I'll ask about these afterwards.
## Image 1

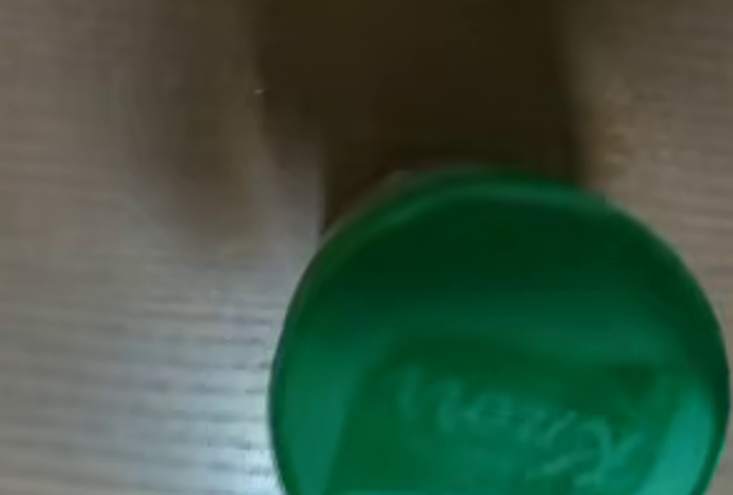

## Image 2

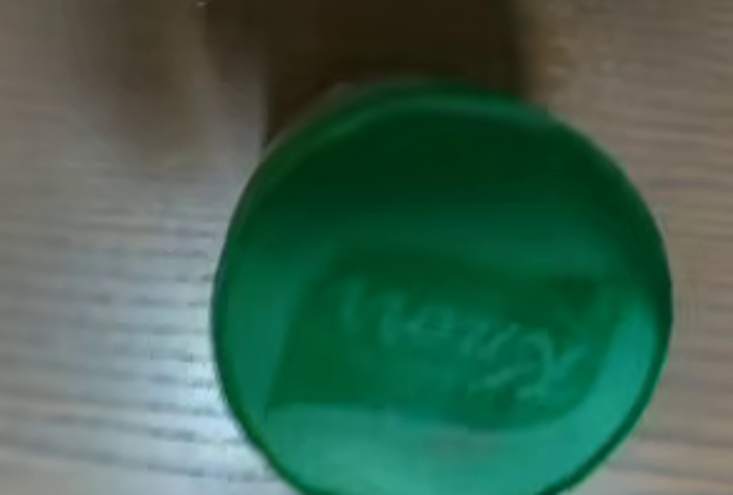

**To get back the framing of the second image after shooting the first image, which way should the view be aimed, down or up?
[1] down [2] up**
1

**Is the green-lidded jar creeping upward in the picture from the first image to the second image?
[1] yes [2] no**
1

